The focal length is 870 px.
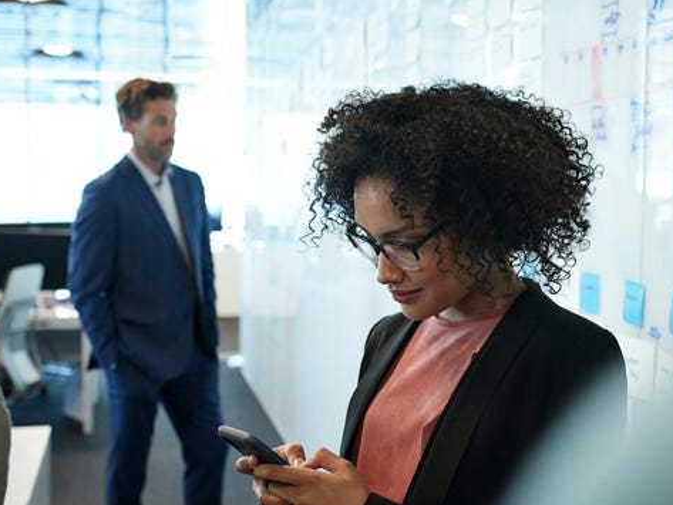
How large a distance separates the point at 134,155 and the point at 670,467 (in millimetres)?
2808

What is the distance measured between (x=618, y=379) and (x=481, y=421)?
0.58 ft

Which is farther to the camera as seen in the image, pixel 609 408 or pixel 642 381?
pixel 642 381

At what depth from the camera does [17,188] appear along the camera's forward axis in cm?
1135

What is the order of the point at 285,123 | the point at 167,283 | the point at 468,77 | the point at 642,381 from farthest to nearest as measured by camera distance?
the point at 285,123, the point at 167,283, the point at 468,77, the point at 642,381

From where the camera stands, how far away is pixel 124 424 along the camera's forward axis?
2.89 metres

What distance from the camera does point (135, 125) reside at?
9.76ft

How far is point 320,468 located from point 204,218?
6.82ft

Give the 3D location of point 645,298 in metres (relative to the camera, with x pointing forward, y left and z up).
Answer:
(1.42, -0.51, -0.08)

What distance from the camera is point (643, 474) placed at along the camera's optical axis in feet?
1.01

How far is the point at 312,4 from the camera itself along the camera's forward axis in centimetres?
407

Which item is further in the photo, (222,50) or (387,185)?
(222,50)

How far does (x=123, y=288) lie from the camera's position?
290 cm

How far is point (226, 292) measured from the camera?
8.39 m

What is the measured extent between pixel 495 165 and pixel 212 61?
34.7 ft

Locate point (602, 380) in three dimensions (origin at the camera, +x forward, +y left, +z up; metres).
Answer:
(1.02, -0.32, -0.15)

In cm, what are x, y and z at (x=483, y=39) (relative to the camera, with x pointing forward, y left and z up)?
(209, -35, 52)

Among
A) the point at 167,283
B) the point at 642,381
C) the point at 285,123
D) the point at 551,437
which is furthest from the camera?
the point at 285,123

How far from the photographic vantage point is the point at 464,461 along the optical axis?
1.02 metres

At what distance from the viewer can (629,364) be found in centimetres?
146

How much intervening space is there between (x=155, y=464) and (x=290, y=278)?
1.19 m

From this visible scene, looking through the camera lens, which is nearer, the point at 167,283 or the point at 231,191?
the point at 167,283

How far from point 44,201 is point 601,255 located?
427 inches
